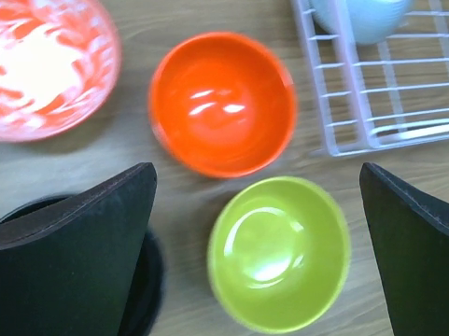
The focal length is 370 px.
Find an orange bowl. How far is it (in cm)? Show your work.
Position in the image: (223, 100)
Endpoints: (170, 52), (275, 157)
Size in pixels = √((275 - 170)² + (157 - 52)²) = 148 px
Physical size ≈ 11.0 cm
Distance = focal length × physical size / size in pixels = 370 × 11.0 / 148 = 27.5 cm
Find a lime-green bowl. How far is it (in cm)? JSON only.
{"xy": [279, 249], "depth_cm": 31.7}
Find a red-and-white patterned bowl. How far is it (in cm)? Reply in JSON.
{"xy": [47, 44], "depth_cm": 27.1}
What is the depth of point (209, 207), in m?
0.310
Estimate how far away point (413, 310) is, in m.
0.096
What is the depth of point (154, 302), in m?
0.231
